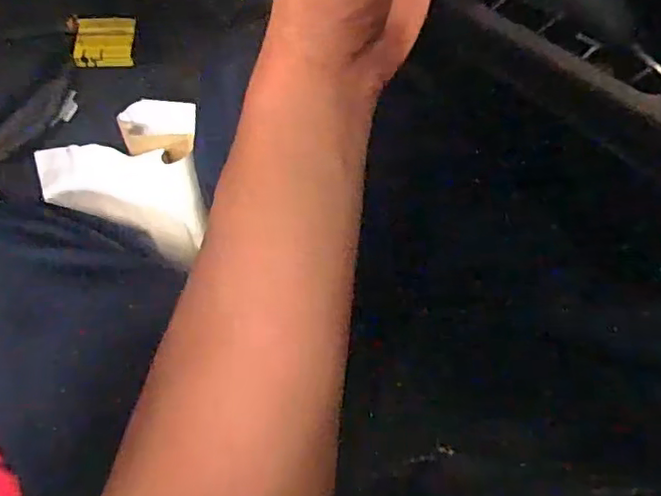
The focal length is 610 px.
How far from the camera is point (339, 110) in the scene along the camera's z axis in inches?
9.53

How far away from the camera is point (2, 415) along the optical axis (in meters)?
0.37

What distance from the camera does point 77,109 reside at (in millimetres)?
521

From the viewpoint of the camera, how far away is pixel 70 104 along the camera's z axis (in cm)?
51.7

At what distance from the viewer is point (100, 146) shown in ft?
1.71

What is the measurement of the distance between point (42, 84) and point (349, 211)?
1.267 ft

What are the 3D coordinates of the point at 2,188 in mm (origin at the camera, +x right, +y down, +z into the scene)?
(-298, -54, 515)

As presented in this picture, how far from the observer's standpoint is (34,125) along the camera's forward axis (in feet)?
1.67

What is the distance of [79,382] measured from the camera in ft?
1.37

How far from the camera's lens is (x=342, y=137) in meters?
0.25

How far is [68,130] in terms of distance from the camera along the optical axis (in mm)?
520

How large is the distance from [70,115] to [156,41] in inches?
4.13

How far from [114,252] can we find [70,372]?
4.20 inches

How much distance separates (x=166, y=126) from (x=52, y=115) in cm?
11.0

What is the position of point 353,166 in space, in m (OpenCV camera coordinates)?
(0.009, -0.035, 0.257)

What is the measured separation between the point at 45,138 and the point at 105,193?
74 mm

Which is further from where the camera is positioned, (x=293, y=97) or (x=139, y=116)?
(x=139, y=116)

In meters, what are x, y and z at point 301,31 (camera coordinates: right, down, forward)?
(-0.011, -0.085, 0.229)

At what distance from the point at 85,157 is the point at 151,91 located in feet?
0.28
